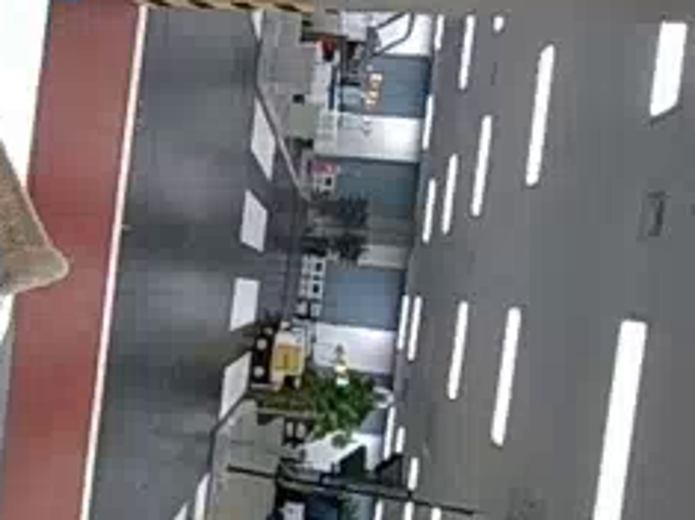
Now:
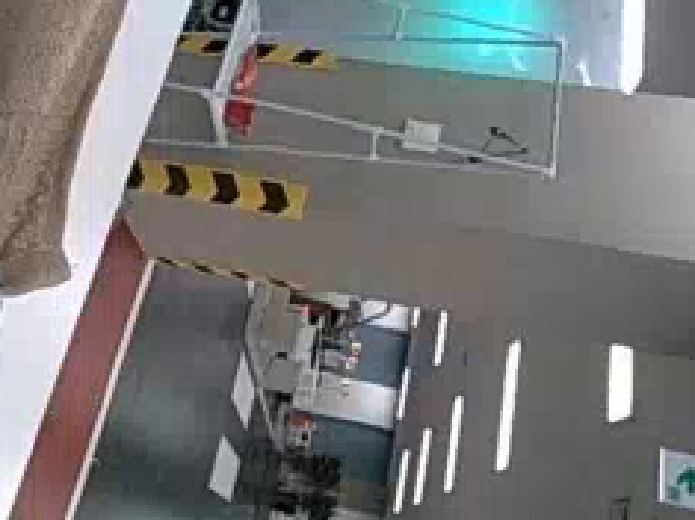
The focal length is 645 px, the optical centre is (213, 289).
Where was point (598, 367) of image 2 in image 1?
[644, 57]
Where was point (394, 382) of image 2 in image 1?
[418, 113]
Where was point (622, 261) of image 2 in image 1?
out of view
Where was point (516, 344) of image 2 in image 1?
[549, 50]
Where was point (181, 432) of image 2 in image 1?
[205, 190]
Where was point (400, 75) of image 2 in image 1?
out of view
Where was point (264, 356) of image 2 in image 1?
[280, 101]
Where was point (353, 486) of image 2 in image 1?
[381, 222]
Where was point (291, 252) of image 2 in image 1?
out of view
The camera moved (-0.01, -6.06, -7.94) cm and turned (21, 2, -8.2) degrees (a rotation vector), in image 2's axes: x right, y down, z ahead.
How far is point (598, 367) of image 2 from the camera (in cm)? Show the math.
In image 1: (644, 57)
Lens distortion: small
Without the rotation = (644, 57) rotated by (-21, -2, 8.2) degrees = (605, 361)
Parallax in x = 605 - 598 = 7 px, too small to triangulate
Depth: about 427.4 cm
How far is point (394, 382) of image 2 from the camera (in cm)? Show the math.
In image 1: (418, 113)
Lens distortion: small
Without the rotation = (418, 113) rotated by (-21, -2, 8.2) degrees = (394, 382)
Parallax in x = 394 - 394 = 0 px, too small to triangulate
Depth: about 1375.1 cm
